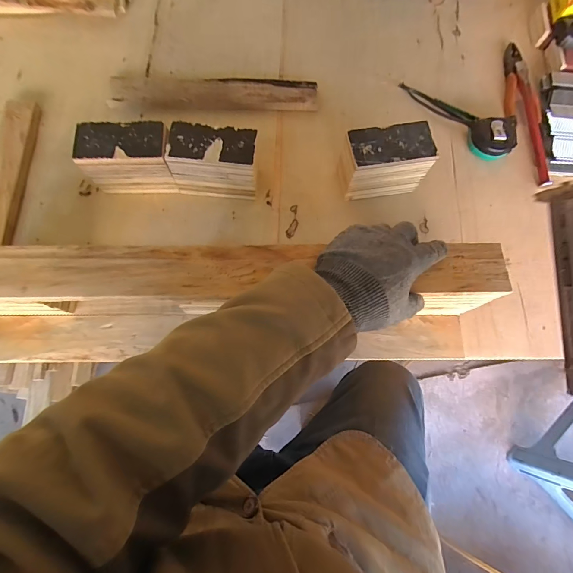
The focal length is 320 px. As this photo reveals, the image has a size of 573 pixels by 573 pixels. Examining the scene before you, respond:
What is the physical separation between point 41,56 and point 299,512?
813 millimetres

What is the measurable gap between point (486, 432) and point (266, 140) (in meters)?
1.049

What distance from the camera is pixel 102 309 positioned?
17.05 inches

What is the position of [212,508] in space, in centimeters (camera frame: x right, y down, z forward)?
(-7.9, 23.8, 34.4)

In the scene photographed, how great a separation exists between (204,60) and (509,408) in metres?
1.227

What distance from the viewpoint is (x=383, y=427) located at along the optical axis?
0.514 meters

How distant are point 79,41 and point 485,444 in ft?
4.582

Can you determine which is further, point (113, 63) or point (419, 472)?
point (113, 63)

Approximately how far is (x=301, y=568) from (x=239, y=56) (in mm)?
712

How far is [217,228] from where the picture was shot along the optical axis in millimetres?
496

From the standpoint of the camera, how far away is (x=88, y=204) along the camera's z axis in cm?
50.5

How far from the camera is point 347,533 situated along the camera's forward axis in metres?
0.350

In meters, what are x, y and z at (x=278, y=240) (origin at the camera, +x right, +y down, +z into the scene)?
(-0.012, -0.070, 0.495)

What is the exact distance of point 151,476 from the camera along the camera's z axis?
193mm

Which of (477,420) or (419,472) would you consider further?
(477,420)

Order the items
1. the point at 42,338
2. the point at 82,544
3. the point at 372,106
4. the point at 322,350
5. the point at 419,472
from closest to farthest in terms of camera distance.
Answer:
the point at 82,544 < the point at 322,350 < the point at 42,338 < the point at 419,472 < the point at 372,106

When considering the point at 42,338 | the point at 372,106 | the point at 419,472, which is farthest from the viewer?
the point at 372,106

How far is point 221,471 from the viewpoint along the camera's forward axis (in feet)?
0.750

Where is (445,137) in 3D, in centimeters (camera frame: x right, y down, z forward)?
(26.9, -25.1, 55.0)

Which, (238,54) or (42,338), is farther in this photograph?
(238,54)

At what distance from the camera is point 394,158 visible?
1.429 feet

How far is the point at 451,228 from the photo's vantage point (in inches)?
20.04

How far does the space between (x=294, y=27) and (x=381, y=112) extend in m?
0.238
